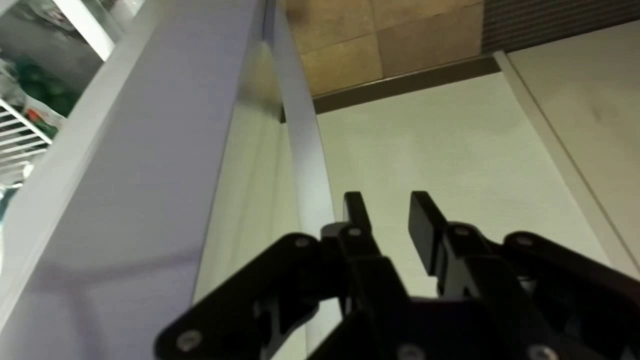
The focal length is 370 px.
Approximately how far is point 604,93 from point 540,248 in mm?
1231

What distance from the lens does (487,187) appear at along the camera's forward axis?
3.116 ft

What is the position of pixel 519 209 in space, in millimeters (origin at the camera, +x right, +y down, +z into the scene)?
(482, 72, 895)

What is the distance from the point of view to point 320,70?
1279 mm

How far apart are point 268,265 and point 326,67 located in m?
1.238

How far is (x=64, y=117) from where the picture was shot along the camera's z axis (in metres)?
0.909

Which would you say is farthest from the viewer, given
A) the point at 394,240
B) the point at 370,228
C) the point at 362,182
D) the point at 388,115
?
the point at 388,115

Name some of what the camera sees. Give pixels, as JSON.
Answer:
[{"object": "handle", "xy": [313, 164]}]

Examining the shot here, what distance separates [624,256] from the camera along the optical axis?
78.0 centimetres

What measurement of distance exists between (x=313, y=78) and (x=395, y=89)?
0.288 meters

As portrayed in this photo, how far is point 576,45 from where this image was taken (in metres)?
1.202

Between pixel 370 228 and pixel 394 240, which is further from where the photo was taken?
pixel 394 240

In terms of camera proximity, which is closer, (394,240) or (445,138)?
(394,240)

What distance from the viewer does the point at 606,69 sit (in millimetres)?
1110

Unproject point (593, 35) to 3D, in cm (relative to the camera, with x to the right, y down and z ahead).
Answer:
(89.6, -47.8, 121.2)

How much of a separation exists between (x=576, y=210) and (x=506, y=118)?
1.101 ft

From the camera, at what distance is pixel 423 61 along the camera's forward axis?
50.97 inches

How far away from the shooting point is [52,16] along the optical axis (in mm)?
907
